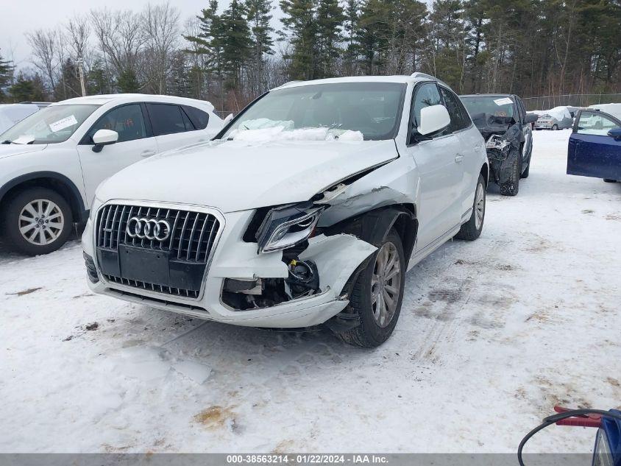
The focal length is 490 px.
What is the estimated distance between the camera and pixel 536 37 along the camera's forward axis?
50.2 metres

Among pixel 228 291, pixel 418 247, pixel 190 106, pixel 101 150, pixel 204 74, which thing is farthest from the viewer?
pixel 204 74

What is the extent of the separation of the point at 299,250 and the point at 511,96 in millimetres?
9183

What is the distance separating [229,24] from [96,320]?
1897 inches

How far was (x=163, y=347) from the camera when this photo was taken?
3.38 metres

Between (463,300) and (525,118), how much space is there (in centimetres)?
742

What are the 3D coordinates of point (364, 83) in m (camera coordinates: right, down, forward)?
(0.49, -1.34, 4.45)

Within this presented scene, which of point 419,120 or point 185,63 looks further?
point 185,63

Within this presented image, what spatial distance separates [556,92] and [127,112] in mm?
52795

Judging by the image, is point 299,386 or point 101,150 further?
point 101,150

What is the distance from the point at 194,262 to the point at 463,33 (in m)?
46.4

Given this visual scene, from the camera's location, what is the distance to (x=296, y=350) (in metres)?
3.36

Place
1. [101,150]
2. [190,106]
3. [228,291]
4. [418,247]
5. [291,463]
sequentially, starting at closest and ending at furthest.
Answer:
[291,463] → [228,291] → [418,247] → [101,150] → [190,106]

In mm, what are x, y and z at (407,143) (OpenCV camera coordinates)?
(758, -692, 3835)

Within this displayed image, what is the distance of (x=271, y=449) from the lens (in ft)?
7.86

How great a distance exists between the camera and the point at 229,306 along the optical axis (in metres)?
2.73

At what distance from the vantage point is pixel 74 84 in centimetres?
5162

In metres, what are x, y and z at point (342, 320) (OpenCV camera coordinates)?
(0.19, 0.53, 2.99)

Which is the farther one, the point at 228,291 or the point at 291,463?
the point at 228,291

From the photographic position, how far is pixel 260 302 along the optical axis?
9.09ft

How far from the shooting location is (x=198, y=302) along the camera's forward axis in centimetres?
274

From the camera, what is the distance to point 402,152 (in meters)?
3.71

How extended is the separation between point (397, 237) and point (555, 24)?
5638 centimetres
